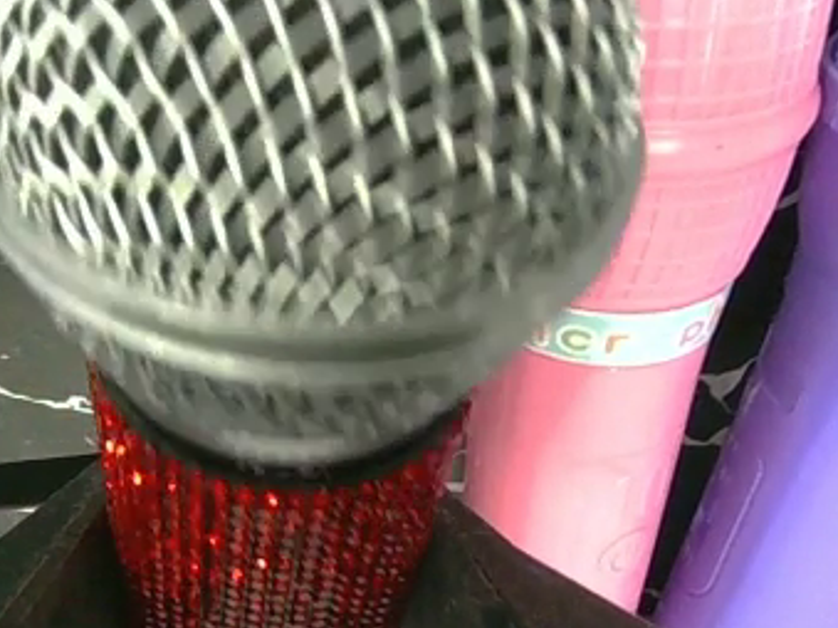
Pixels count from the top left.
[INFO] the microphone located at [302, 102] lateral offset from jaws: right 0.4cm
